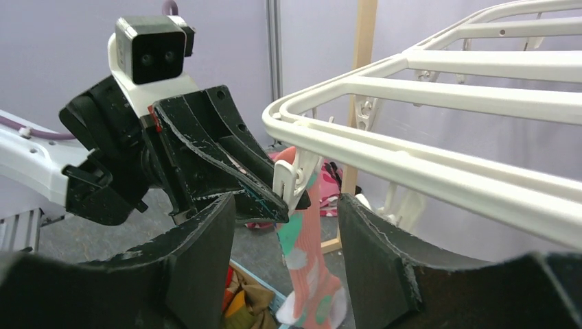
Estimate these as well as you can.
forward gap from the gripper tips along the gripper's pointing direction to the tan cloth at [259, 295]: 5 cm
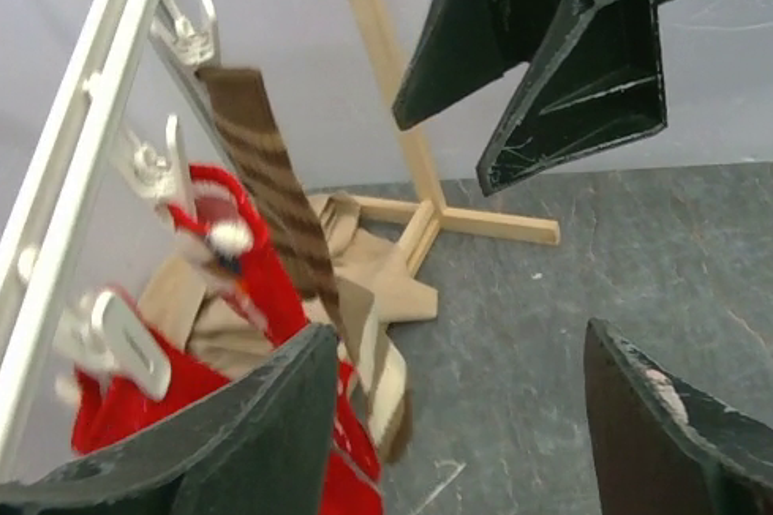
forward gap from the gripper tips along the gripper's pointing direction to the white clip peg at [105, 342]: 3 cm
